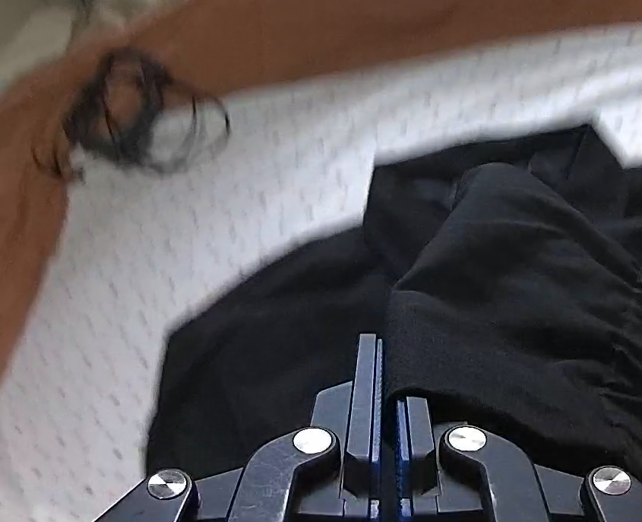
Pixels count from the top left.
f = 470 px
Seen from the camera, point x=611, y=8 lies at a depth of 38.8 cm.
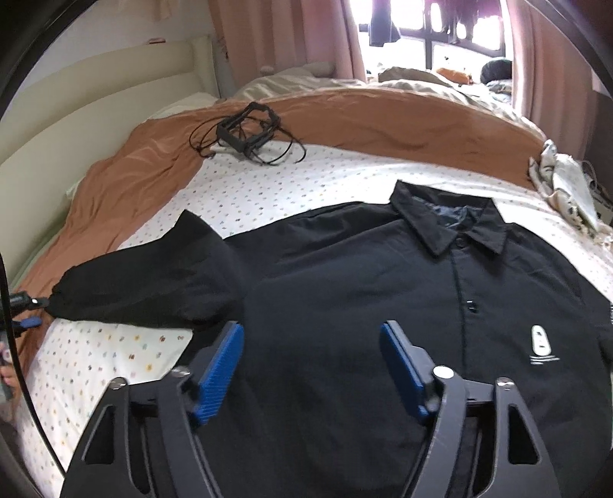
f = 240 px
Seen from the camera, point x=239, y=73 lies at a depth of 103.3 cm.
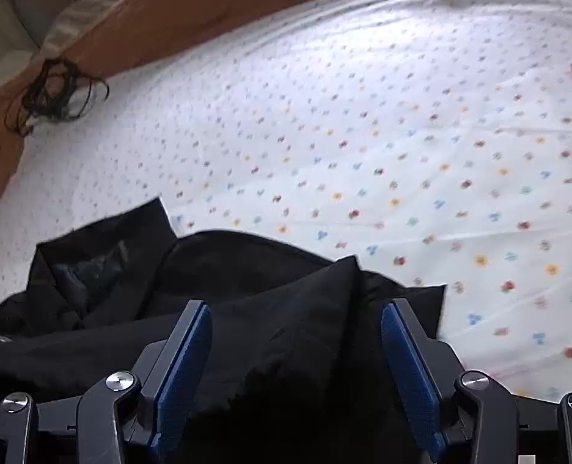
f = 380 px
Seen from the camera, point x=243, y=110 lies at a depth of 42.1 cm.
